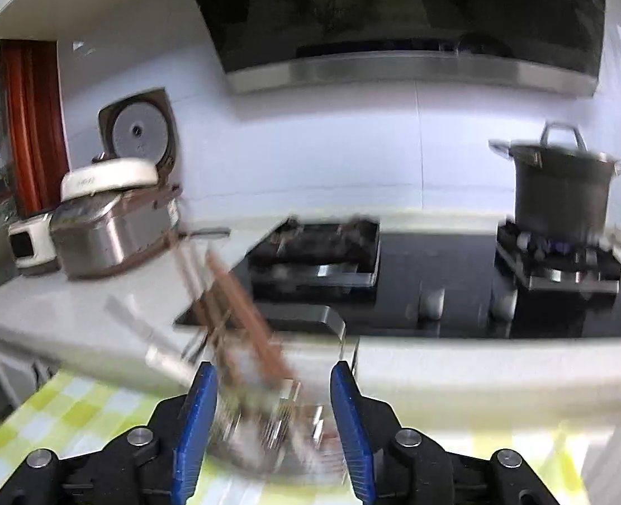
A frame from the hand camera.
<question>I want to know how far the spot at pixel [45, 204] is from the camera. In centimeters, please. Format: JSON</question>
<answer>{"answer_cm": 101.5}</answer>
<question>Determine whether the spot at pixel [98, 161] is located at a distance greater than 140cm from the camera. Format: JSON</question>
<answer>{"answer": false}</answer>
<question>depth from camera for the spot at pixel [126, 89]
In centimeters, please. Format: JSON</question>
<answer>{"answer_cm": 89.2}</answer>
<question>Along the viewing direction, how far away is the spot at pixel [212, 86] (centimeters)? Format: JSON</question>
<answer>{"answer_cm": 84.9}</answer>
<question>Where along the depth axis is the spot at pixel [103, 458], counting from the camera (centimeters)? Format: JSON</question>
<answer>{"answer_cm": 5.9}</answer>
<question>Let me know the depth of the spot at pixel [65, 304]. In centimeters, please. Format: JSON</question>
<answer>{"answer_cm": 56.8}</answer>
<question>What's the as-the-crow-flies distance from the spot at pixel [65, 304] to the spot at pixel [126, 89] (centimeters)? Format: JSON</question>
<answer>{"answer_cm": 71.3}</answer>
